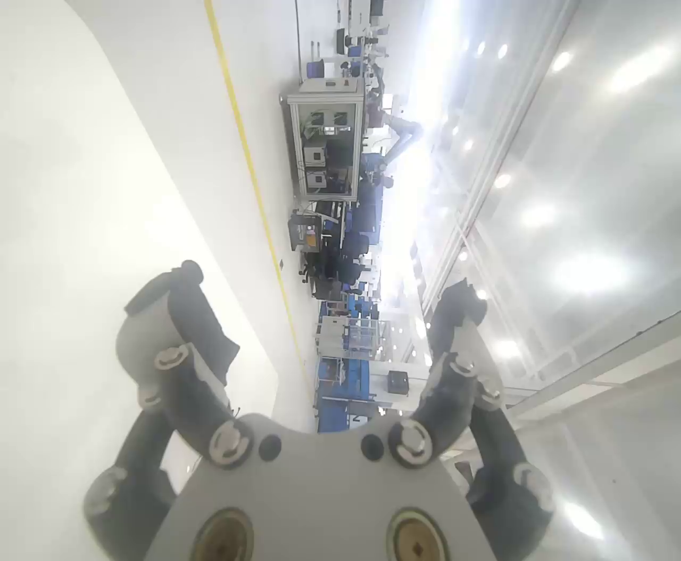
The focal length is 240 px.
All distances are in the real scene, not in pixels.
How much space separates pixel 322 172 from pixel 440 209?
5.20 metres

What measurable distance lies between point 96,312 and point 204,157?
1.51m

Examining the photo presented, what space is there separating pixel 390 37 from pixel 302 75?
4.05m

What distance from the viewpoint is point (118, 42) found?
0.92m

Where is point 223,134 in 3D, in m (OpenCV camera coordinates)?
(-0.703, -0.973, 1.598)

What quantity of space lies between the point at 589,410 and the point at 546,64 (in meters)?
6.56

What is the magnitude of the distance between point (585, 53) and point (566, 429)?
670.5cm

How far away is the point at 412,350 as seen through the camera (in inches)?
271.12

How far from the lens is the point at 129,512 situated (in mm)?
60

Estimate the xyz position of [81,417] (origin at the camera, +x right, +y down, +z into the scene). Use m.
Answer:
(-0.242, 0.137, 0.233)

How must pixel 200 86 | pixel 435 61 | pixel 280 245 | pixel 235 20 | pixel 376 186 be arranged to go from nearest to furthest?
pixel 200 86 < pixel 235 20 < pixel 280 245 < pixel 376 186 < pixel 435 61

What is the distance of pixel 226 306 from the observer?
1.648 ft

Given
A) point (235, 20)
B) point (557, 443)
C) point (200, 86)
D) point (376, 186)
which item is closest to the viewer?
point (200, 86)

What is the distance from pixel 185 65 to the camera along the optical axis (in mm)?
1250

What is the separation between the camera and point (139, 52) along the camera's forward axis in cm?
100.4

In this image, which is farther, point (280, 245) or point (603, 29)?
point (603, 29)

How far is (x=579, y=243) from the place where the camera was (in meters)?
4.21

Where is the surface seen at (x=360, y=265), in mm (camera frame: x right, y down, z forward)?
(572, -217, 4045)

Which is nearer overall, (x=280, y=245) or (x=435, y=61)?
(x=280, y=245)

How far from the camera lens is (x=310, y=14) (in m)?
3.42

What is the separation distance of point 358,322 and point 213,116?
550.0 cm

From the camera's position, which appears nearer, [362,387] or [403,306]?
[362,387]

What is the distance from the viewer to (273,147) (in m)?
2.46
